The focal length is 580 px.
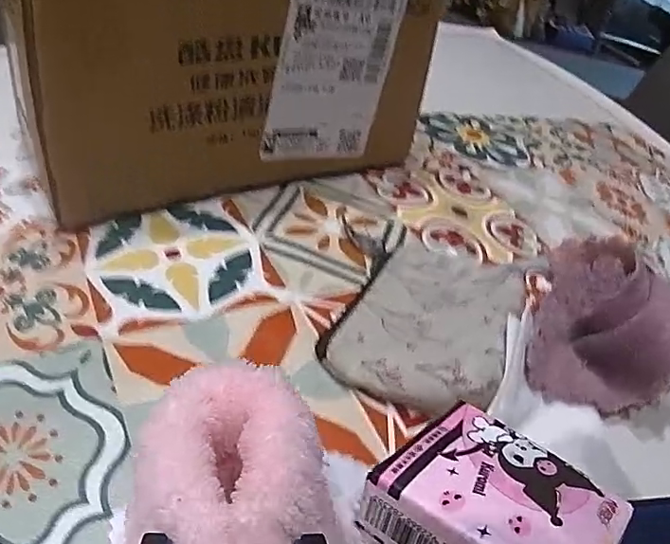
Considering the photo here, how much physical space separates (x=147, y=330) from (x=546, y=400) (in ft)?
0.589

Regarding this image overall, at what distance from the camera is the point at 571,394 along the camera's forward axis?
25.0cm

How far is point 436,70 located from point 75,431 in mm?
527

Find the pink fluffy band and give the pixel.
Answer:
[228,517]

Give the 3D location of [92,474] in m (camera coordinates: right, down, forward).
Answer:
(-0.086, 0.070, 0.185)

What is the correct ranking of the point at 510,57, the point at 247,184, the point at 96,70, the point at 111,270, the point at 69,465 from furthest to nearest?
the point at 510,57 → the point at 247,184 → the point at 111,270 → the point at 96,70 → the point at 69,465

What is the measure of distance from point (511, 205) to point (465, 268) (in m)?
0.119

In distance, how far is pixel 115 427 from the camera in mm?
202

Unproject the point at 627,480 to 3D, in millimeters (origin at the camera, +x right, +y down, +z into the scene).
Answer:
(135, 84, 226)

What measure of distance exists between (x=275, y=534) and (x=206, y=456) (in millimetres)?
27

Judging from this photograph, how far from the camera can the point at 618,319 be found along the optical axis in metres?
0.254

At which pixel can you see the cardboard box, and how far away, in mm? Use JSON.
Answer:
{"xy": [221, 63], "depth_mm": 273}

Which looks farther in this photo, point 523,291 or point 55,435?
point 523,291

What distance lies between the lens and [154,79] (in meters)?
0.259

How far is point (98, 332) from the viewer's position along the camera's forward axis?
236mm

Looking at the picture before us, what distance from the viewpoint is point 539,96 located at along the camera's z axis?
0.608 meters

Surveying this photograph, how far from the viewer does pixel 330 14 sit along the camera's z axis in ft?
0.945

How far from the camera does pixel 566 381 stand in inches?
9.91

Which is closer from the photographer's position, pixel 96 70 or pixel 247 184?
pixel 96 70
